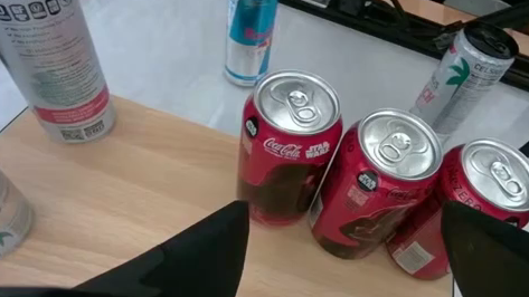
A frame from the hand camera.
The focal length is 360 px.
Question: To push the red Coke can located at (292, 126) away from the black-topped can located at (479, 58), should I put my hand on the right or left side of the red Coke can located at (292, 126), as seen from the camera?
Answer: right

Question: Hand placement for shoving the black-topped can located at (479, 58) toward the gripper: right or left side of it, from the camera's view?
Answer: right

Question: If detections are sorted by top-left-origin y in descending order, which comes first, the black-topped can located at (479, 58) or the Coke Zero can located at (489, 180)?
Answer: the Coke Zero can

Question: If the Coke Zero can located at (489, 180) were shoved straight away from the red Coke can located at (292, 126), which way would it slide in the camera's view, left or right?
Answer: right

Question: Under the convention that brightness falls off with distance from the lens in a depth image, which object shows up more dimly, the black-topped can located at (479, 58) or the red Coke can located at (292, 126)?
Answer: the black-topped can

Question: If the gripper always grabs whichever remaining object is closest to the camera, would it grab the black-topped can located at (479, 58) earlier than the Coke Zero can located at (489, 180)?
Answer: no

